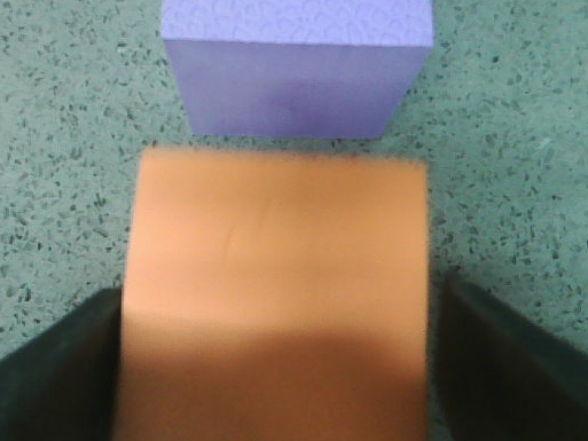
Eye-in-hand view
Q1. How far away from the viewer does the spot at pixel (x=499, y=23) sit?
A1. about 8 in

Q2. How far into the scene is the spot at pixel (x=516, y=187), counting from the camera?
A2. about 7 in

Q3. What is the Euclidean distance between the spot at pixel (x=516, y=187) and the spot at pixel (x=51, y=290)?
A3. about 6 in

Q4. Would you say the spot at pixel (x=33, y=191) lies more than 2.8 in from where the camera is? Write 1 for yes and 0 for no.
A4. 1

Q5. Find the depth of the spot at pixel (x=51, y=290).
A5. about 7 in

Q6. what depth is the spot at pixel (x=112, y=228) at
A6. about 7 in

Q7. Quick one: depth of the spot at pixel (x=33, y=190)?
A7. about 7 in

Q8. Can you estimate how far the spot at pixel (x=487, y=143) is from the spot at pixel (x=33, y=190)?
A8. about 6 in

